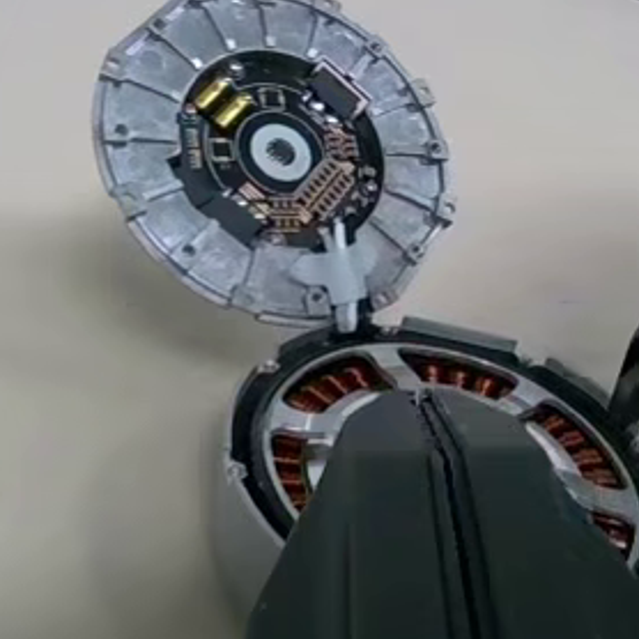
the lid at (274, 155) width across:
8 cm
